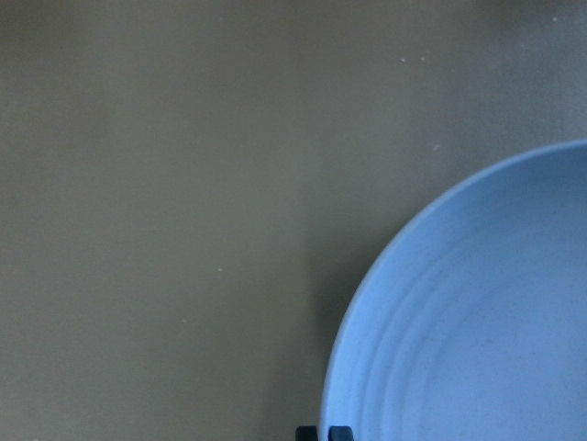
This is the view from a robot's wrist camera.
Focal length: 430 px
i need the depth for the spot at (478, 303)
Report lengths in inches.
7.5 in
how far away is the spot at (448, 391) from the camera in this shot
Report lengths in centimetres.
18.6 cm
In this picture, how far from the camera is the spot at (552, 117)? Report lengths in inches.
8.4 in
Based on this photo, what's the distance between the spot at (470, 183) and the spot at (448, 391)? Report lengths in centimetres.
9.1 cm
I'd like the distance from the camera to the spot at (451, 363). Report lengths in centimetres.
18.7 cm
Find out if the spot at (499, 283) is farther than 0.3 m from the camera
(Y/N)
N
